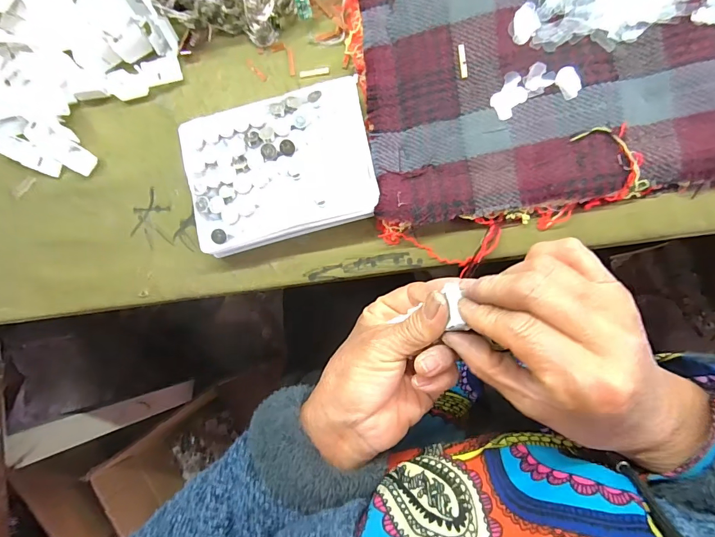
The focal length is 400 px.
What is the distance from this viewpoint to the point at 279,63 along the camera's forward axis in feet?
1.019

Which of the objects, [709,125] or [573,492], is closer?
[573,492]

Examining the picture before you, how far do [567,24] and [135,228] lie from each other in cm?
33.5

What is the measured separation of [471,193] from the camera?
0.257 metres

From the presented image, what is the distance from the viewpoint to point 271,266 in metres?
0.298

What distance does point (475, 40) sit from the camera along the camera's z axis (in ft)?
0.879

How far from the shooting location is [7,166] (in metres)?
0.342

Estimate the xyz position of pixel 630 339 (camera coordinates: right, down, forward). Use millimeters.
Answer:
(119, 31, 168)

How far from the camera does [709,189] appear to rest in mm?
247

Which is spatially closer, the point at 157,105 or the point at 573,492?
the point at 573,492

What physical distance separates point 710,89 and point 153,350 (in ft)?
3.675

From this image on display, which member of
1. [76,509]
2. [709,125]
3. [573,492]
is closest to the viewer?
[573,492]

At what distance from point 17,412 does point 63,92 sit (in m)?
0.943

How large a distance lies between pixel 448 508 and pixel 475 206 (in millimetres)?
178

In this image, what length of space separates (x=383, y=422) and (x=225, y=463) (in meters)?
0.107

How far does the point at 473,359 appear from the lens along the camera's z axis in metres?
0.217

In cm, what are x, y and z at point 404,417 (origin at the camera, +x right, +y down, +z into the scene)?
(3.1, 9.5, 25.0)

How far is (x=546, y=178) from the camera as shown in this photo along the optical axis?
0.831 ft

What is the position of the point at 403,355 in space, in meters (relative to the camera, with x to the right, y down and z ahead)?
(0.028, 0.052, 0.236)

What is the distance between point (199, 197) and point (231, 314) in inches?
29.12

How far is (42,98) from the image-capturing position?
0.325m

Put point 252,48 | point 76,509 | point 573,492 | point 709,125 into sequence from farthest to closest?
point 76,509, point 252,48, point 709,125, point 573,492

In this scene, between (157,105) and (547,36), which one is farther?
(157,105)
